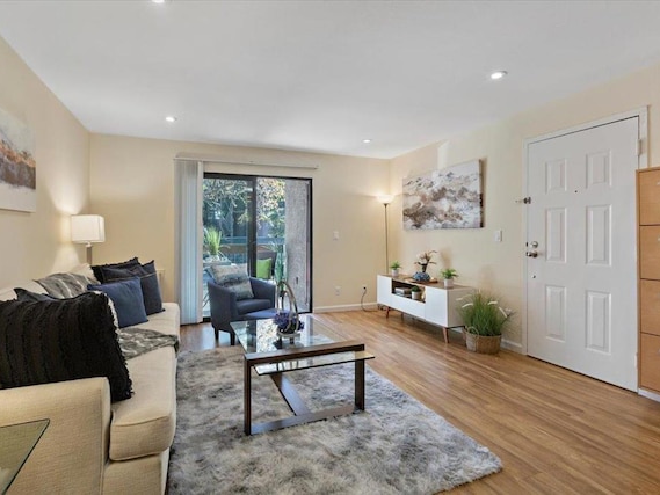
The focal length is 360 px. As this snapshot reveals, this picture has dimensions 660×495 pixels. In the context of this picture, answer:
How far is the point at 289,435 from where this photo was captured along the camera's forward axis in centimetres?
207

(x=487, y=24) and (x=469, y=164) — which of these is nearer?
(x=487, y=24)

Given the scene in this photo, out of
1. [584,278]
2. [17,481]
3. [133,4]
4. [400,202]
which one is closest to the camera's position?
[17,481]

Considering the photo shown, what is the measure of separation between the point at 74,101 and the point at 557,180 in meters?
4.45

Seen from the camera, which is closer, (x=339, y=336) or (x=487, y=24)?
(x=487, y=24)

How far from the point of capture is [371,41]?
230cm

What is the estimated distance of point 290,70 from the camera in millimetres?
2696

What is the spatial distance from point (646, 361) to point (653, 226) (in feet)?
2.93

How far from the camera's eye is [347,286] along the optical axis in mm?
5611

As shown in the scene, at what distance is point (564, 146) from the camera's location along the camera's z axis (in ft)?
10.2

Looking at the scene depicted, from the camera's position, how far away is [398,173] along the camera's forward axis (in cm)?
559

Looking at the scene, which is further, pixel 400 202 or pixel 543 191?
pixel 400 202

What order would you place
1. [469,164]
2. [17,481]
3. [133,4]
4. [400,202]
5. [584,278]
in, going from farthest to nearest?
[400,202] > [469,164] > [584,278] > [133,4] > [17,481]

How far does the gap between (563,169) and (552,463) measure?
2395 mm

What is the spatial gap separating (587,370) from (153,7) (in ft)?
13.1

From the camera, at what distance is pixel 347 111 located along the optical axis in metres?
3.59

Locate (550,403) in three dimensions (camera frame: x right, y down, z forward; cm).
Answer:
(153, 109, 247)

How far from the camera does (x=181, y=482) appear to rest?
1671mm

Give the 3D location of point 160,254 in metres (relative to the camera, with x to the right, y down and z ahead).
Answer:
(-2.17, 0.09, 4.60)

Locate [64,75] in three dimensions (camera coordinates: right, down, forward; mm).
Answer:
(-2063, -1333, 2802)

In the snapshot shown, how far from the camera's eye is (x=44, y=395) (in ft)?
4.21

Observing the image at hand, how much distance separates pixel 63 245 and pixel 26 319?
7.96 ft

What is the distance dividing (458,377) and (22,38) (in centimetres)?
390
